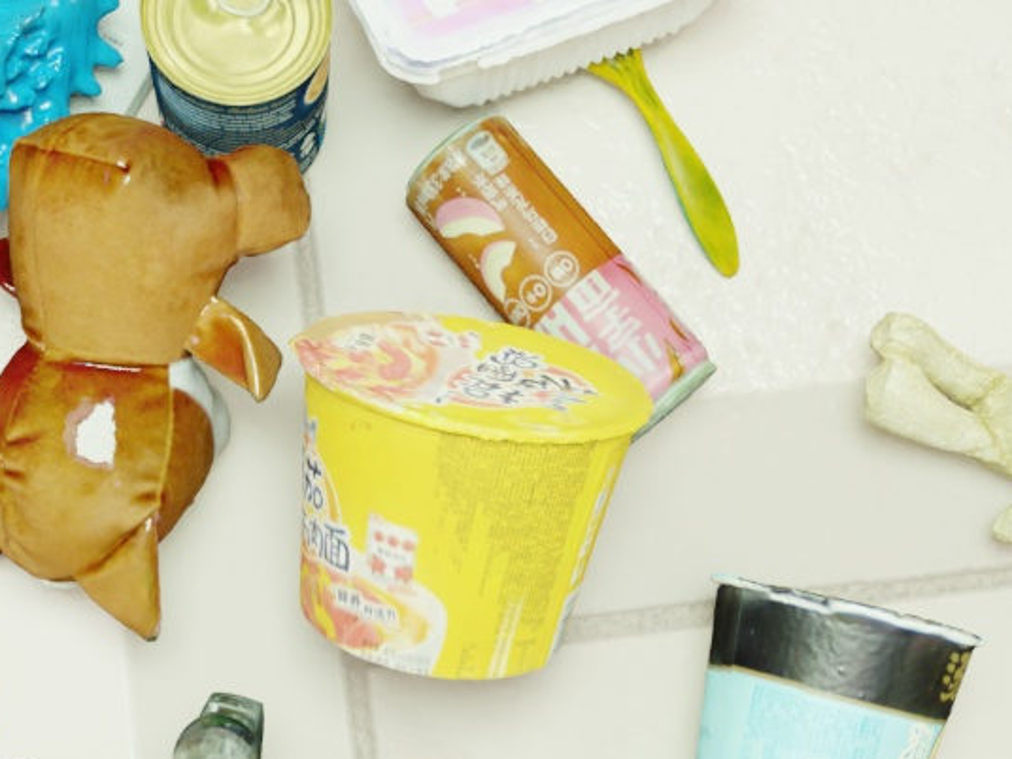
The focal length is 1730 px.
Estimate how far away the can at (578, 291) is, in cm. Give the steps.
Opposite edges: (439, 144), (671, 411)
Real size across the line of sight ≈ 15.2 cm
Apparent size = √((671 - 439)² + (411 - 144)²) = 354 px
Distance from the camera = focal length · real size / apparent size = 1730 · 15.2 / 354 = 74.3 cm
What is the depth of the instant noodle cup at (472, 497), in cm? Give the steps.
Opposite edges: (472, 318), (472, 681)
Real size across the line of sight ≈ 14.2 cm
Apparent size = 681 - 318 = 363 px
Distance from the camera = focal length · real size / apparent size = 1730 · 14.2 / 363 = 67.7 cm
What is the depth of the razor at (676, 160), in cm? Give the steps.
Opposite edges: (602, 59), (738, 273)
Real size across the line of sight ≈ 11.3 cm
Apparent size = √((738 - 602)² + (273 - 59)²) = 254 px
Distance from the camera = focal length · real size / apparent size = 1730 · 11.3 / 254 = 77.0 cm
